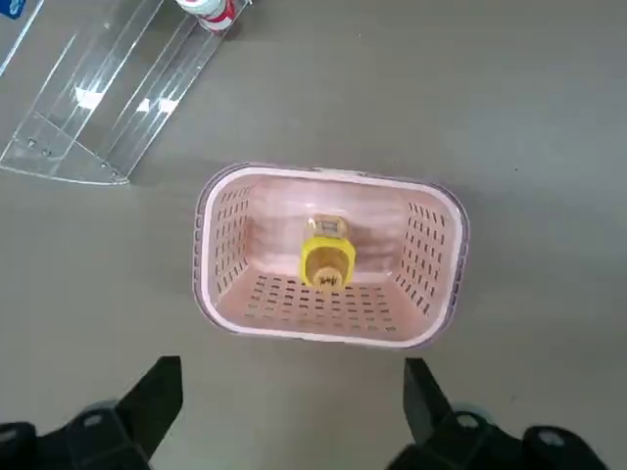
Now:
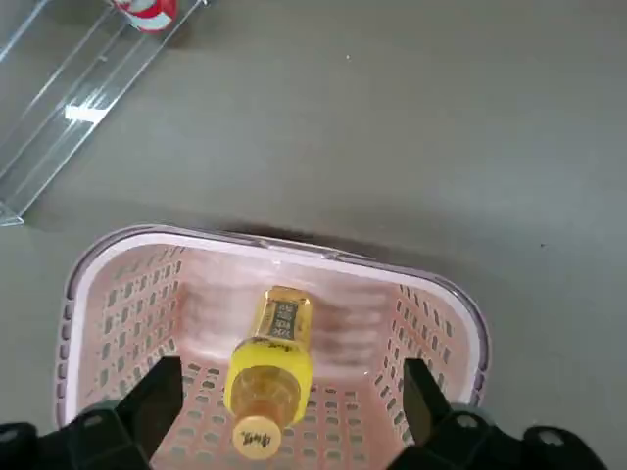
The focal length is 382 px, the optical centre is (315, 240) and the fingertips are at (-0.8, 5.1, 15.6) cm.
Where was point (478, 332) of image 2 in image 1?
[461, 217]
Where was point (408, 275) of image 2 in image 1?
[414, 183]
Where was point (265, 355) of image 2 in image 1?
[324, 241]
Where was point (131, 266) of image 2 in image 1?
[227, 196]
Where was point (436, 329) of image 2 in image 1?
[435, 225]
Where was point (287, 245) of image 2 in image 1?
[332, 168]
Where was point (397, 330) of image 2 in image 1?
[409, 238]
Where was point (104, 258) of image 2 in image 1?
[221, 185]
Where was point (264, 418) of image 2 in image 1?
[331, 268]
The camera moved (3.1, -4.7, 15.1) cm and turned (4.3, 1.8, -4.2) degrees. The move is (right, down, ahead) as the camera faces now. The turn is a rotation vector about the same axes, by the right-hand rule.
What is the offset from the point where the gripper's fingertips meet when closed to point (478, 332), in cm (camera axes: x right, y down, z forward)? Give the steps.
In image 1: (461, 217)
Lens distortion: small
With the camera's turn undone = (461, 217) rotated by (-4.3, -1.8, 4.2) degrees = (448, 256)
Disparity in y = 256 − 332 = -76 px
Pixels from centre = 256 − 240 = 16 px
Depth = (focal length × move down − pixels from centre × move ahead) ÷ disparity = (382 × (-4.7) − 16 × 15.1) ÷ (-76) = (-1795.4 − 241.6) ÷ (-76) = -2037 ÷ (-76) = 26.8 cm
Right of the camera ≈ 11.6 cm
Down from the camera ≈ 6.5 cm
Offset = (right, down, depth) − fingertips = (11.6, 6.5, 26.8) − (-0.8, 5.1, 15.6) = (12.4, 1.4, 11.2) cm
Between the fingers? no
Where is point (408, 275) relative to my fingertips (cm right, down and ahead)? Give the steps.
In image 1: (414, 183)
Lens distortion: small
With the camera's turn undone = (414, 183) rotated by (-4.3, -1.8, 4.2) degrees = (403, 219)
Disparity in y = 219 − 275 = -56 px
Pixels from centre = 219 − 240 = -21 px
Depth = (focal length × move down − pixels from centre × move ahead) ÷ disparity = (382 × (-4.7) − (-21) × 15.1) ÷ (-56) = (-1795.4 − (-317.1)) ÷ (-56) = -1478.3 ÷ (-56) = 26.4 cm
Right of the camera = (x − centre x) × depth ÷ focal length = (408 − 315) × 26.4 ÷ 382 = 6.4 cm
Down from the camera = (y − centre y) × depth ÷ focal length = (275 − 240) × 26.4 ÷ 382 = 2.4 cm
Offset = (right, down, depth) − fingertips = (6.4, 2.4, 26.4) − (-0.8, 5.1, 15.6) = (7.2, -2.7, 10.8) cm
Between the fingers? no
